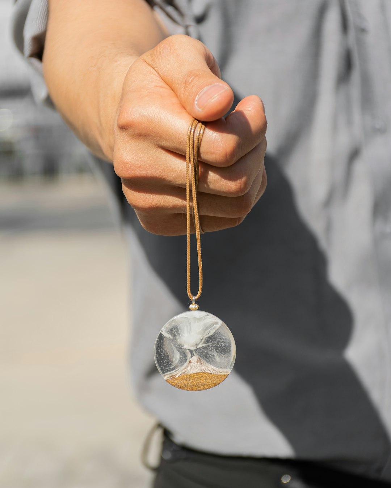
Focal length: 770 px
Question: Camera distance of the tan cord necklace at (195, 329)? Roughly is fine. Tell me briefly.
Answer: Relative to the camera, the tan cord necklace at (195, 329) sits at a depth of 36cm.

